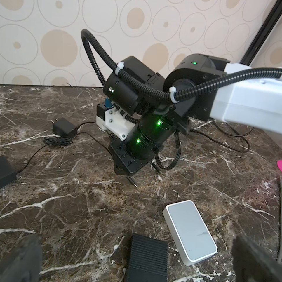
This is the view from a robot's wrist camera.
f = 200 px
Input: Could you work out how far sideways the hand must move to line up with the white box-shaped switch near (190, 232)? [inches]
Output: right: 4.4 in
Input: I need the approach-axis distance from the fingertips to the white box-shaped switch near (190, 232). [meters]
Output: 0.201 m
